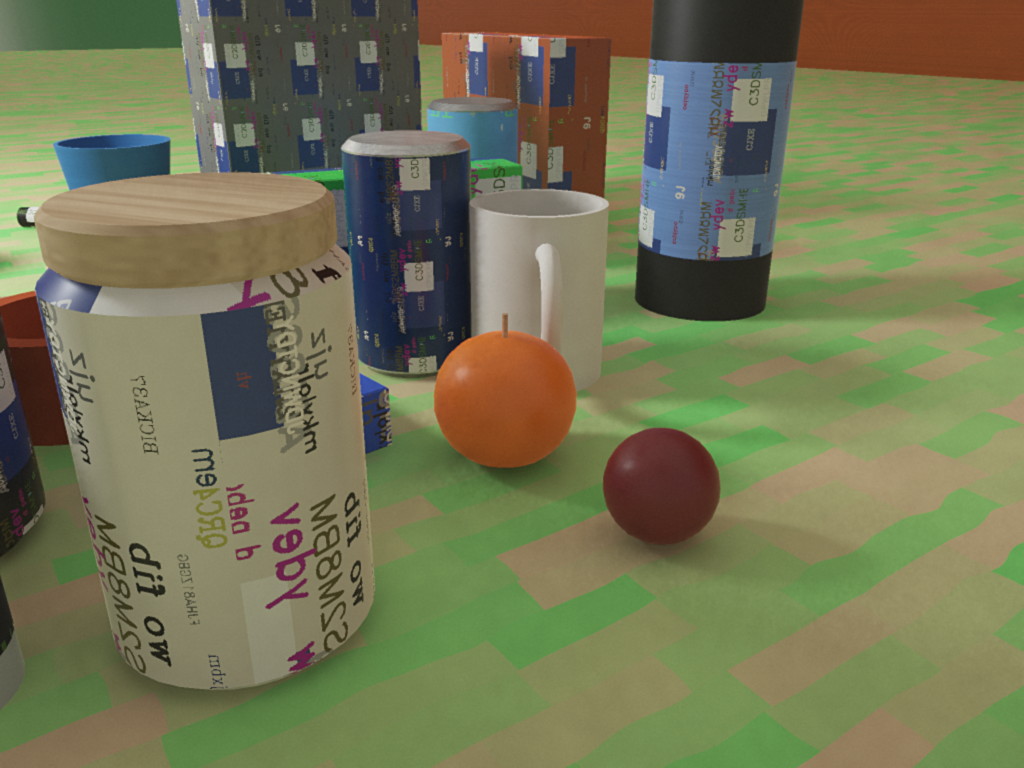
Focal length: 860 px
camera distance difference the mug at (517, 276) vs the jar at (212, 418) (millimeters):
208
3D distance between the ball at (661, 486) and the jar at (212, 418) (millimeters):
153
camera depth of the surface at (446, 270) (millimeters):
443
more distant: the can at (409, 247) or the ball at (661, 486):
can
